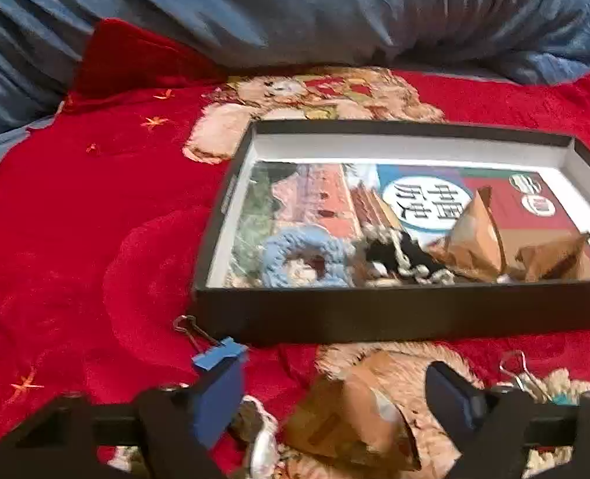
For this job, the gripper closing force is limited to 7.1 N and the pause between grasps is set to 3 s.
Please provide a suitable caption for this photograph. A robotic gripper's view of an open container holding a printed cover, crocheted-looking items and folded brown pieces.
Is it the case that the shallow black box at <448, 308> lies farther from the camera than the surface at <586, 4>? no
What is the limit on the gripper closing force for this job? The gripper closing force is limited to 7.1 N.
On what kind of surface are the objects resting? The objects are resting on a soft red fabric with a plush appearance.
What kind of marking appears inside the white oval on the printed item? The white oval contains Chinese characters in dark print.
